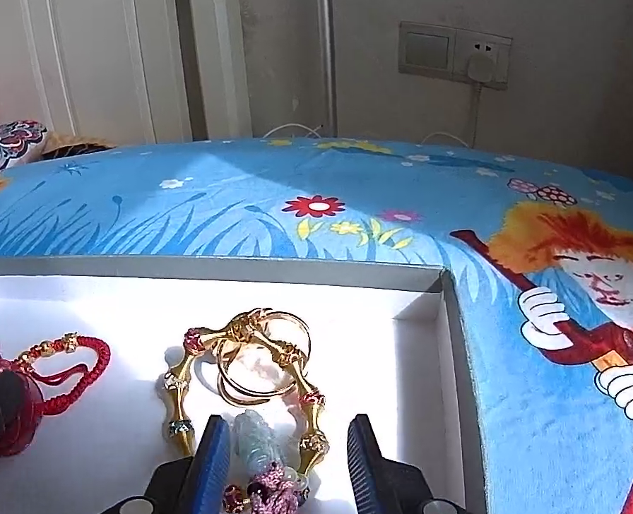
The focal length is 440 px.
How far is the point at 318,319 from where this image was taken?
19.9cm

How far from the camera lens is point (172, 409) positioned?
162mm

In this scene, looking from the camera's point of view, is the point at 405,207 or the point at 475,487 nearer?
the point at 475,487

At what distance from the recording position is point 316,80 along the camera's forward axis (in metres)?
0.707

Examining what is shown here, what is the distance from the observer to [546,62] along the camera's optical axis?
1.842ft

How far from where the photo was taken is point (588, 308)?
8.31 inches

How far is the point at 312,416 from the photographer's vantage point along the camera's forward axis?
0.149m

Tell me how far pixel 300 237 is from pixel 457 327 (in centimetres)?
13.3

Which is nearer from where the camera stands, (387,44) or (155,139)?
(387,44)

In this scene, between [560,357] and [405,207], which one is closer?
[560,357]

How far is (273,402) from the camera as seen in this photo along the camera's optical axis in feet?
0.540

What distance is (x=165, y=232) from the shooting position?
0.932 ft

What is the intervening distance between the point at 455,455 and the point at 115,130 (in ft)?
2.996

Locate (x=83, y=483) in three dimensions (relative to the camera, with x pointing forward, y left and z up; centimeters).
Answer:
(13.2, 8.9, -8.4)

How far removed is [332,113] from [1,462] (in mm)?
622

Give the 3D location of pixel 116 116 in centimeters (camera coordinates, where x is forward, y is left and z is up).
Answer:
(81.3, 40.8, 30.8)

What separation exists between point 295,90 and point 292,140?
0.367 metres

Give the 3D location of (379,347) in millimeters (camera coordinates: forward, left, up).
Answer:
(186, -28, -39)

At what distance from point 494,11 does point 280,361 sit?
640 millimetres

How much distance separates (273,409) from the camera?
16.2 cm

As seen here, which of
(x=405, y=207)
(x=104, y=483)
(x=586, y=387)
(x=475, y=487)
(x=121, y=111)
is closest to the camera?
(x=475, y=487)

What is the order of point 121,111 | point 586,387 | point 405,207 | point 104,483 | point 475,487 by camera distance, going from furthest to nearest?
1. point 121,111
2. point 405,207
3. point 586,387
4. point 104,483
5. point 475,487

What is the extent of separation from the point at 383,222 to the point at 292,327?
137mm
